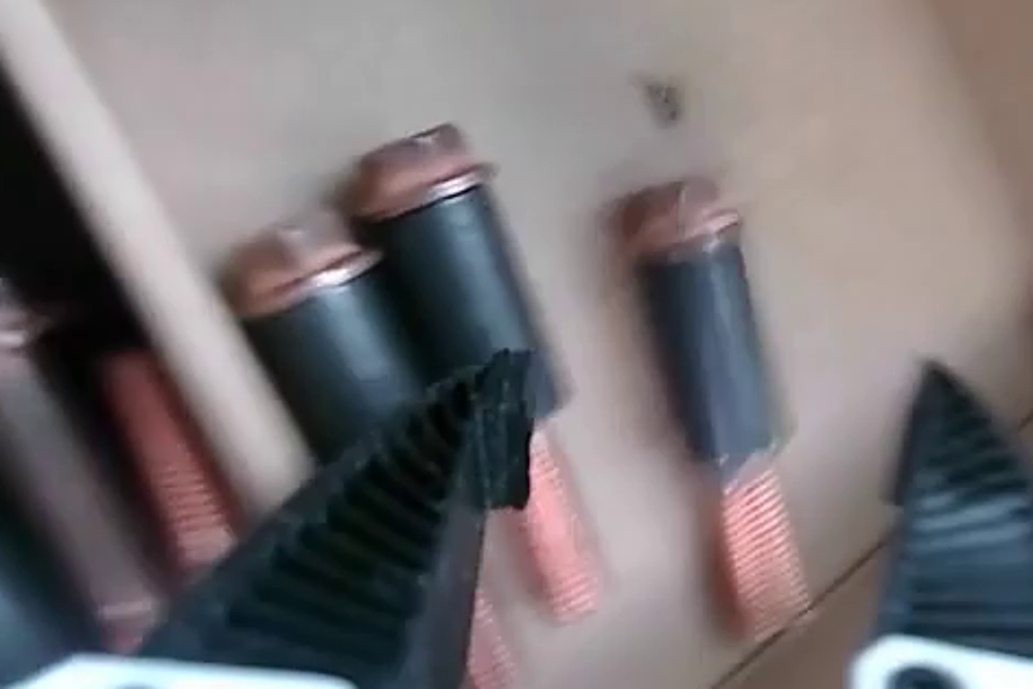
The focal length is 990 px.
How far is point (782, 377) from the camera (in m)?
0.192
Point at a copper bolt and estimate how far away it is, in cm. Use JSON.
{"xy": [764, 576], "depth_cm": 18.2}
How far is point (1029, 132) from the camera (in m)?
0.209
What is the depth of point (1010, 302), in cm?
21.8
